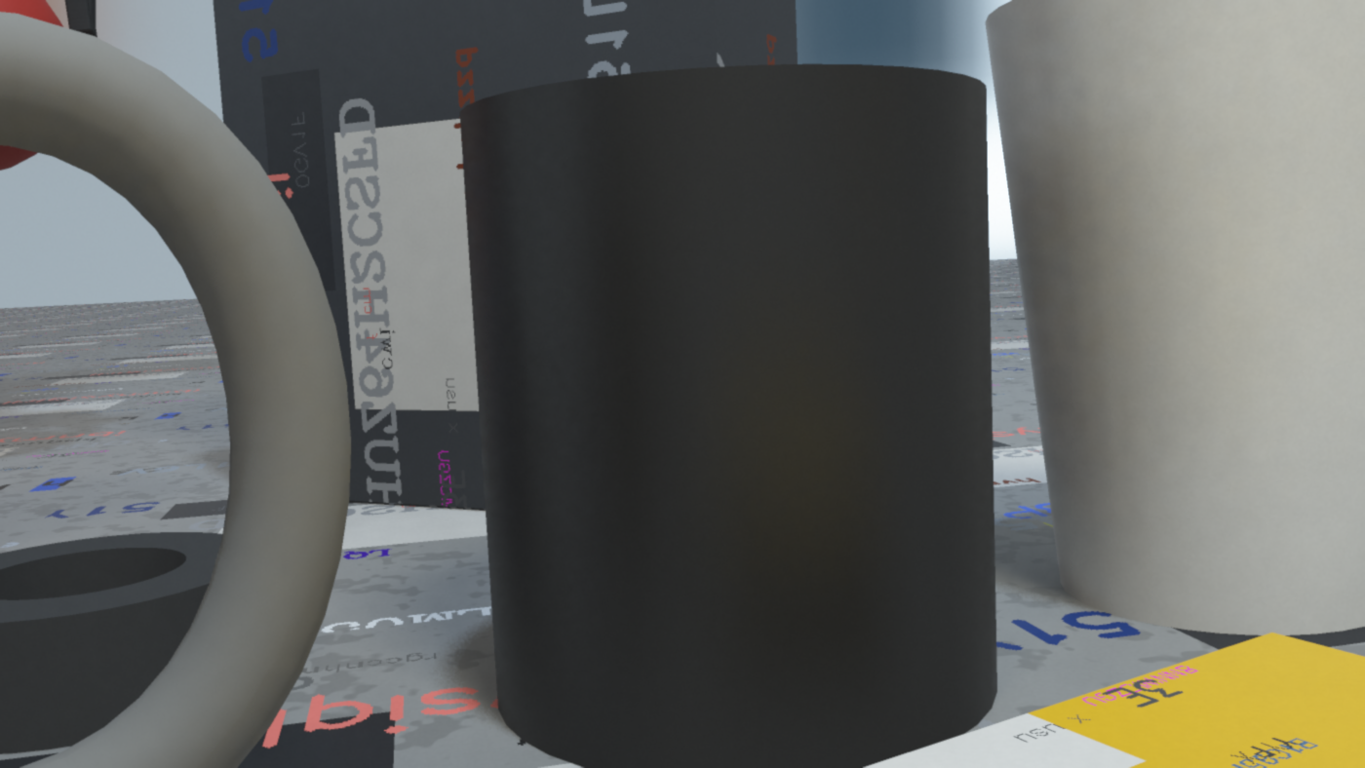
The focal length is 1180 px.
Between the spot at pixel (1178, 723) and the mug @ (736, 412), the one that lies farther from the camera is the mug @ (736, 412).
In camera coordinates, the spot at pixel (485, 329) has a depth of 162 mm.
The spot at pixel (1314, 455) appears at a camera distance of 185 mm.
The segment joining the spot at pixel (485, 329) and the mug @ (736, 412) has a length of 41 mm.
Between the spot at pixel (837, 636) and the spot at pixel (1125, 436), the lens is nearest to the spot at pixel (837, 636).
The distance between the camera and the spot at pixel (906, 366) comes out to 147 mm.
